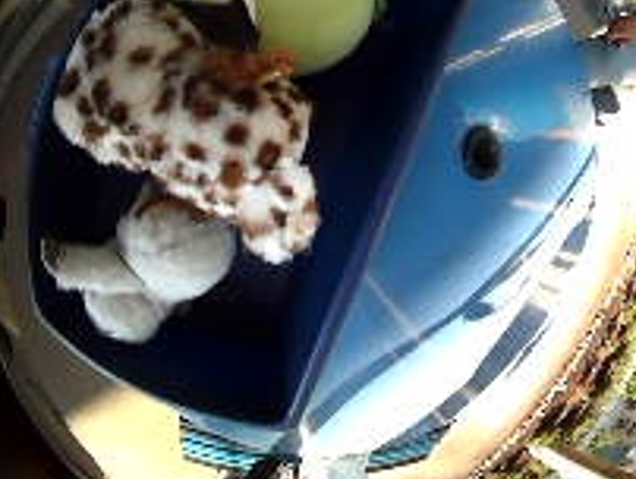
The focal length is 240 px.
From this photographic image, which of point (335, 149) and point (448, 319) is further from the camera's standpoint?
point (448, 319)

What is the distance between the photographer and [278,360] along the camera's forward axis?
0.216m

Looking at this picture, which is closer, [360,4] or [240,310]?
[360,4]

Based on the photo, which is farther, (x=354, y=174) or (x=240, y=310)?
(x=240, y=310)

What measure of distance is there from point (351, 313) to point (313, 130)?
19.1 centimetres

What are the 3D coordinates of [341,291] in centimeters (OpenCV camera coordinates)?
(1.3, 3.1, 14.4)

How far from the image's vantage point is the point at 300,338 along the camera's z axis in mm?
179

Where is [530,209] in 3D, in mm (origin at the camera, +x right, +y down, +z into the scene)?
(340, -28, 284)

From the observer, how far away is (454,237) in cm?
26.4

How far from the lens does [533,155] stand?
25.7 cm

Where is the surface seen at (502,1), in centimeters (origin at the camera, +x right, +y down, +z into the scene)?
(27.1, -37.0, 16.6)

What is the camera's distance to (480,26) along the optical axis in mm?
181

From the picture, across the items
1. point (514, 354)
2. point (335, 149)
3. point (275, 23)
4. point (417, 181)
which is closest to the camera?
point (275, 23)

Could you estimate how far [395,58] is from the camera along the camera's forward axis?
0.564 feet

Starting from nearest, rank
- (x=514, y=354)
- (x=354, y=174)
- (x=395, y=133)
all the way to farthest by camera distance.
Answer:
(x=395, y=133)
(x=354, y=174)
(x=514, y=354)

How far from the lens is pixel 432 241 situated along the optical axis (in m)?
0.258

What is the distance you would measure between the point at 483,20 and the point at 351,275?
14.94 inches

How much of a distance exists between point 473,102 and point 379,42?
14.8 cm

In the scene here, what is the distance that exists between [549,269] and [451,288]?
0.290 metres

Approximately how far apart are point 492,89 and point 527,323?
18.24 inches

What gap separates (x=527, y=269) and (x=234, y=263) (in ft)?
1.464

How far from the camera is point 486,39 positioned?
18.9cm

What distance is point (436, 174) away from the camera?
0.236m
